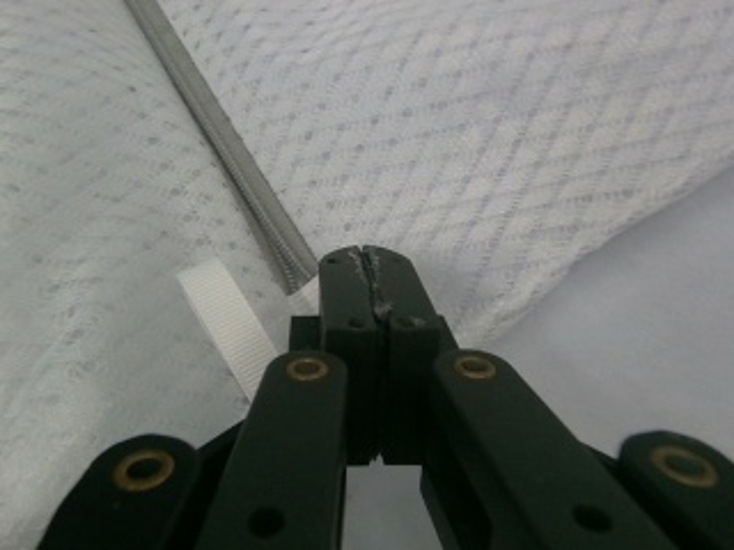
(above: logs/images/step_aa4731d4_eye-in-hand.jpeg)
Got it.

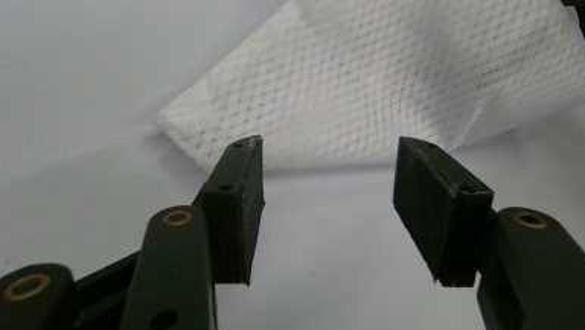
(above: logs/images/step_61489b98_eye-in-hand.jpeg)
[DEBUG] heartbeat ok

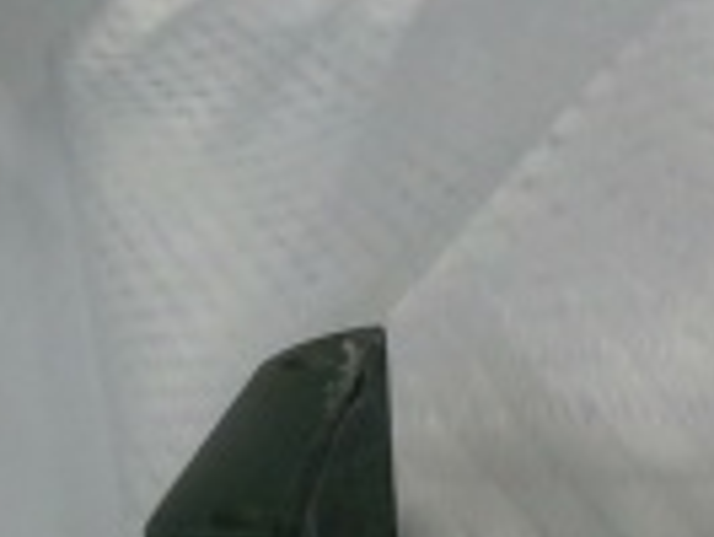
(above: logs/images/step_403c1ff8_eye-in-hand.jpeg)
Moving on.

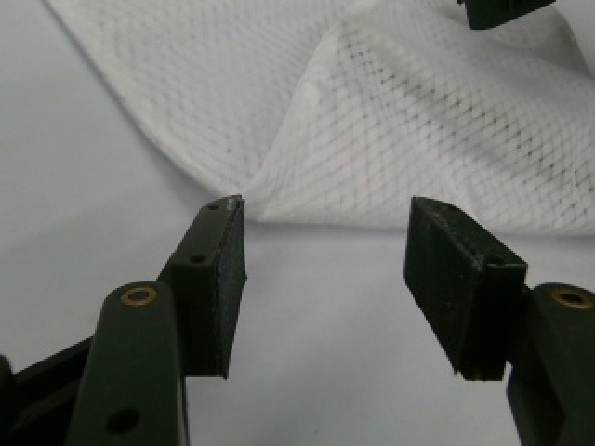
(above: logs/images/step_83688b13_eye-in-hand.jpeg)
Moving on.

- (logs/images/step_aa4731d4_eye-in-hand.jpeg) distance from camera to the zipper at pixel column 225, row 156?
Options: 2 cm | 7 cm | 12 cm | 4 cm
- 12 cm
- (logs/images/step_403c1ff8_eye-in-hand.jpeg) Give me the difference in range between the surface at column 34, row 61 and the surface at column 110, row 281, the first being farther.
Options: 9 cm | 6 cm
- 6 cm
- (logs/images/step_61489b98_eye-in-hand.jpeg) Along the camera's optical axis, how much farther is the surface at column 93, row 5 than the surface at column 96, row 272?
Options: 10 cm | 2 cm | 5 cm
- 10 cm
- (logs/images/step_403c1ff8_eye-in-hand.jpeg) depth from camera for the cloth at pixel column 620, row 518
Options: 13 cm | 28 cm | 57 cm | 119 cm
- 13 cm
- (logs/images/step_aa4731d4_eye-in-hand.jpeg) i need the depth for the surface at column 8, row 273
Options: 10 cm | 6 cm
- 10 cm
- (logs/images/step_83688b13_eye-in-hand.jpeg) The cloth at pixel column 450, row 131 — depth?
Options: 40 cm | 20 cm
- 20 cm
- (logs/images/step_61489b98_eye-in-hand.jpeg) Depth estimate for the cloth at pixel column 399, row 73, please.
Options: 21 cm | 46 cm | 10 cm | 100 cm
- 21 cm
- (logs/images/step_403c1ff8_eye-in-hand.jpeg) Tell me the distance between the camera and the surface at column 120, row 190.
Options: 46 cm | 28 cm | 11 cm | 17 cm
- 28 cm
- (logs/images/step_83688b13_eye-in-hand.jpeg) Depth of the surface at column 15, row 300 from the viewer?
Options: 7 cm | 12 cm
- 12 cm
